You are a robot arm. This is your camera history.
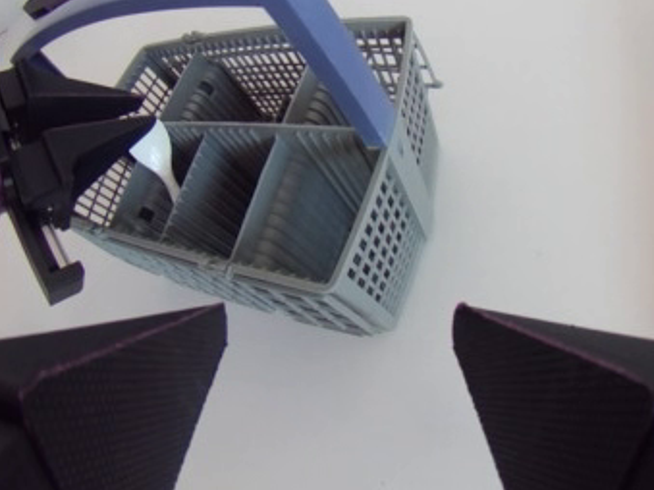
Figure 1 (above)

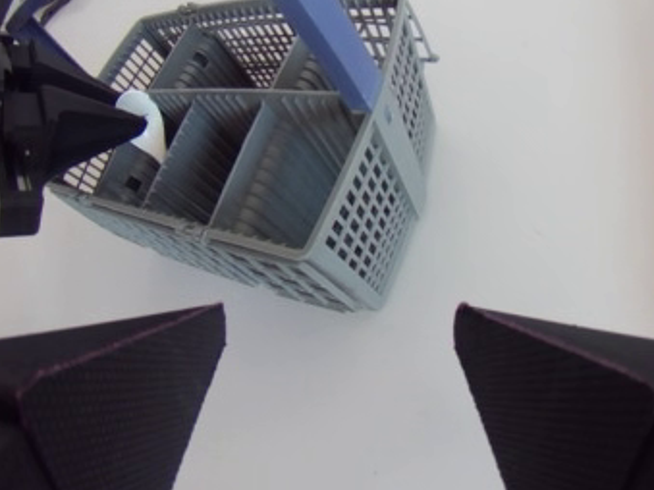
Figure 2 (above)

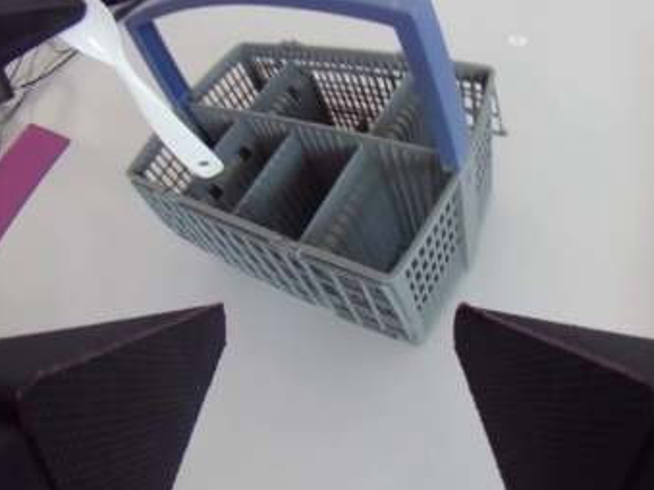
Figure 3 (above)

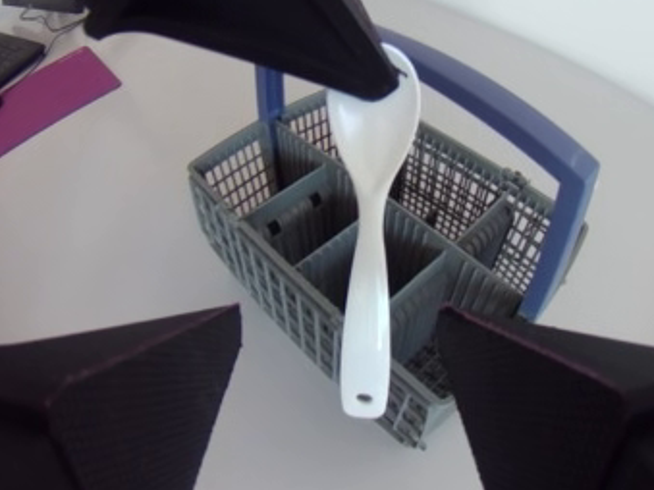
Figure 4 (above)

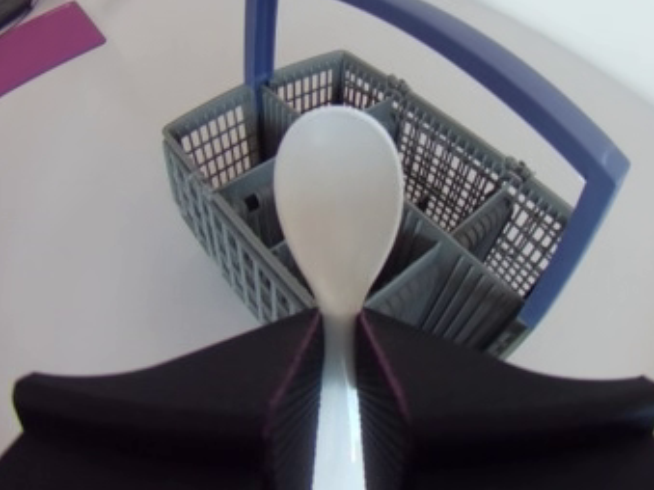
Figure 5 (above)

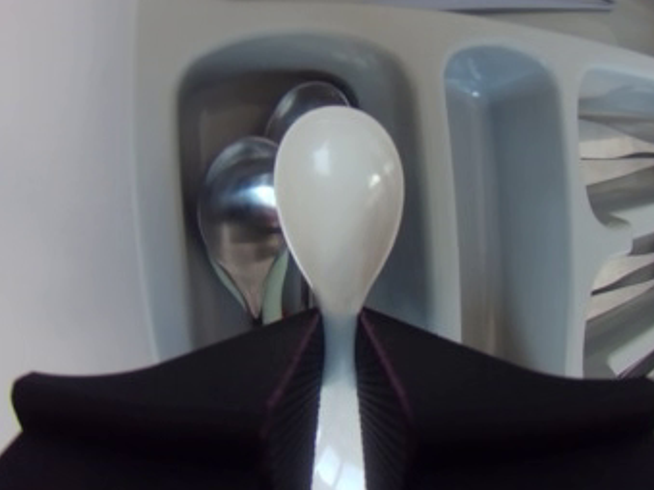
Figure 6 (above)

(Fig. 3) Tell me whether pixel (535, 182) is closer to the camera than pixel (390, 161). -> no
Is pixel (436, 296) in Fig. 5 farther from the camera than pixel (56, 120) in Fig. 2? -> yes
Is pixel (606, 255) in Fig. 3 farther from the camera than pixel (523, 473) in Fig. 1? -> yes
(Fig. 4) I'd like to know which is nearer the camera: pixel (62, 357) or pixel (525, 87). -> pixel (62, 357)
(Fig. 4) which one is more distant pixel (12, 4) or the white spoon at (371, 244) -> pixel (12, 4)
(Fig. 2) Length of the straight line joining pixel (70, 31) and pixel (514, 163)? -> roughly 794 mm
